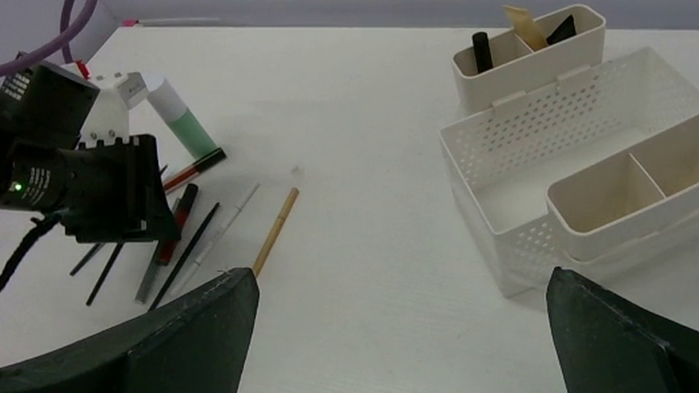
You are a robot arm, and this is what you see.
Q: lateral offset of the white slotted plastic box @ <507, 151> from the end effector's fingertips. Answer in cm. Positive means left. -9.9
Left of the end effector or right of it, where's the white compartment box @ <573, 140>? right
how far is the hand from the gold stick @ <292, 195> at the finger tips
Answer in cm. 43.7
What is the forward (approach-axis) distance from the jaw tips to the white compartment box @ <573, 140> in cm? 29.5
